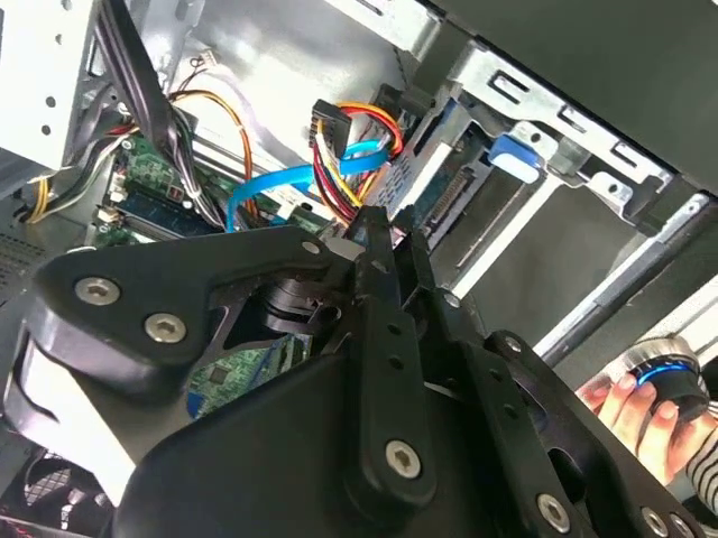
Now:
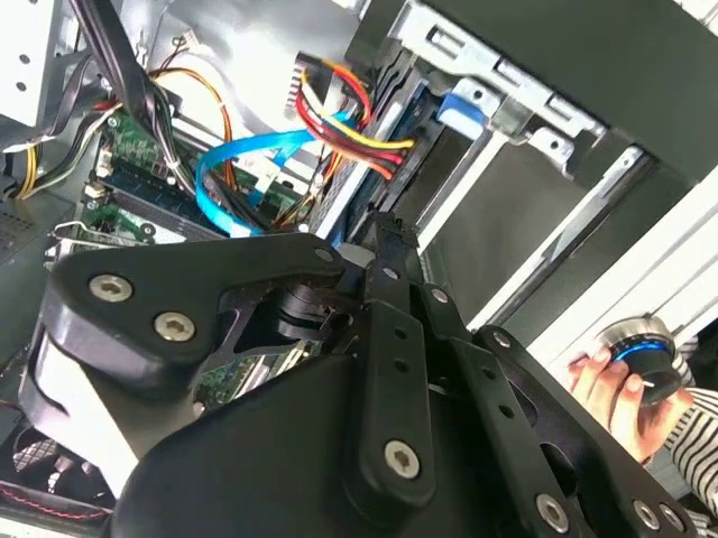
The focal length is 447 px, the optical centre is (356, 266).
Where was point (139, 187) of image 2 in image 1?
[154, 212]
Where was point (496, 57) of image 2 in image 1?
[562, 103]
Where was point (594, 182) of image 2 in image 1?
[655, 227]
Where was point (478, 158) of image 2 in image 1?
[530, 200]
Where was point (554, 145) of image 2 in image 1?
[613, 188]
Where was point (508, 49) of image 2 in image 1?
[578, 95]
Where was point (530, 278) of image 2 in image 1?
[579, 324]
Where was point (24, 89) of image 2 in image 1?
[48, 132]
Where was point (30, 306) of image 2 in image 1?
hidden
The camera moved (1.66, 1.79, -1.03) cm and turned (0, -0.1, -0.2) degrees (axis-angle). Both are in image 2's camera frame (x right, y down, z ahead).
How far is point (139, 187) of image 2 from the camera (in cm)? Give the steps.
In image 1: (154, 212)
Lens distortion: small
Corrected for the turn = (154, 212) rotated by (0, 0.1, 0.2) degrees = (155, 211)
Disparity in y = 211 − 187 = 24 px
Pixels from centre = 211 − 266 = -55 px
Depth = (focal length × move down − pixels from centre × move ahead) / disparity = (447 × 1.79 − (-55) × (-1.03)) / 24 = (800.13 − 56.65) / 24 = 743.48 / 24 = 31.0 cm
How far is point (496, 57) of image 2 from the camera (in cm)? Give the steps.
In image 1: (562, 103)
Lens distortion: small
Corrected for the turn = (562, 103) rotated by (0, 0.1, 0.2) degrees = (564, 104)
Disparity in x = 564 − 496 = 68 px
Pixels from centre = 564 − 356 = 208 px
Depth = (focal length × move right − pixels from centre × move ahead) / disparity = (447 × 1.66 − 208 × (-1.03)) / 68 = (742.02 − (-214.24)) / 68 = 956.26 / 68 = 14.1 cm
